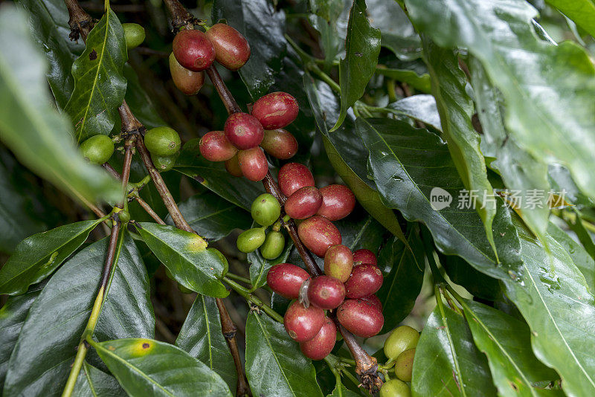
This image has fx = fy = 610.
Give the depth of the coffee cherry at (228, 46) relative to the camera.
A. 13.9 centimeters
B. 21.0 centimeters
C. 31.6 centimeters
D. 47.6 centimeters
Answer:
B. 21.0 centimeters
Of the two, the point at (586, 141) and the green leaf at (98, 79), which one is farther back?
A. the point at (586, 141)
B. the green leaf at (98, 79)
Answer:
B. the green leaf at (98, 79)
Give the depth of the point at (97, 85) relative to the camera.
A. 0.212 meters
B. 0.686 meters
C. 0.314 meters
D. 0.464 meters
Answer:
A. 0.212 meters
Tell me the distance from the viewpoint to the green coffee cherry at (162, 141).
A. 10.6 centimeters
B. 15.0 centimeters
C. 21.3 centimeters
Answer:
C. 21.3 centimeters
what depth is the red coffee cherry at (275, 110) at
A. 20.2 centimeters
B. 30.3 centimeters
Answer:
A. 20.2 centimeters
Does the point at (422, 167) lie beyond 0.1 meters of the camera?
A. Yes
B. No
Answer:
A. Yes
